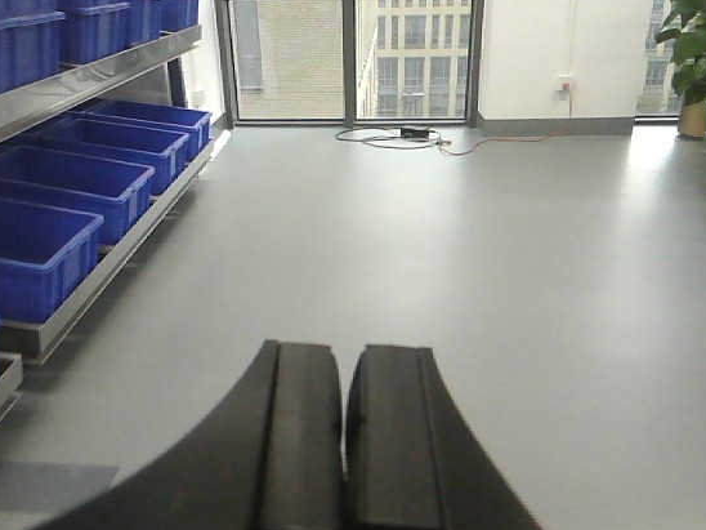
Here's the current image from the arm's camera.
So is the plant seen at [701, 25] further from the camera than 16 ft, would you say? (Y/N)
Answer: N
Give the depth of pixel [436, 408] relative to the camera. Answer in feet.
Answer: 0.4
Tell me the distance between the camera and pixel [26, 463]. Answer in feet.
Answer: 4.7
